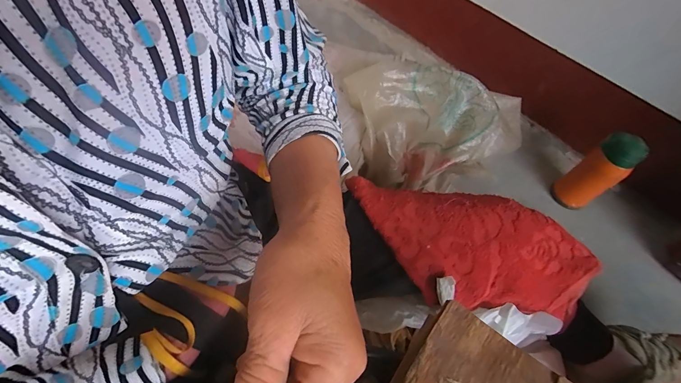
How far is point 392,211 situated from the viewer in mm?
406

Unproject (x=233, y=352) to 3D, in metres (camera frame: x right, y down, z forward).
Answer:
(-0.106, 0.160, 0.322)

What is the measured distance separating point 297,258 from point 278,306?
2.5cm

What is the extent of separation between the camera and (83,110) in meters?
0.149

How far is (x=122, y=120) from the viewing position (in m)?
0.164

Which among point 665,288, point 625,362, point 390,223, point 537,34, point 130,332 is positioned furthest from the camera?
point 537,34

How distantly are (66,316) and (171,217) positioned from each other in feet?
0.237

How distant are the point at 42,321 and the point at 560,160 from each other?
1.119 meters

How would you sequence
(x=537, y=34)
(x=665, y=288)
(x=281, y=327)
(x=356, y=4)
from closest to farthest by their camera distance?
1. (x=281, y=327)
2. (x=665, y=288)
3. (x=537, y=34)
4. (x=356, y=4)

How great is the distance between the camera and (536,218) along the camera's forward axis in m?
0.386

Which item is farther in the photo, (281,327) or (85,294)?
(85,294)

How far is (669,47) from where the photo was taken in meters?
0.566

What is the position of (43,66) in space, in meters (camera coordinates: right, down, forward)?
(-0.115, -0.049, 0.126)

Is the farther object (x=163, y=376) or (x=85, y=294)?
(x=163, y=376)

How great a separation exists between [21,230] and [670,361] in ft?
2.631

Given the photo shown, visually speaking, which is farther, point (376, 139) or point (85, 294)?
point (376, 139)

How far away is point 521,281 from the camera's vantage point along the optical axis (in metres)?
0.377

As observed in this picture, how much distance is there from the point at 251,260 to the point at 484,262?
263 millimetres

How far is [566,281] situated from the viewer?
1.257ft

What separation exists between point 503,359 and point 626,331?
0.479 m

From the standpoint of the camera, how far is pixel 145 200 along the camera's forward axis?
0.609 feet

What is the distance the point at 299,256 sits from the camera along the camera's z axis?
0.168 m

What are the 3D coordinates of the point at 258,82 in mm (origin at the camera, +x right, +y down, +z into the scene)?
(-70, -92, 274)
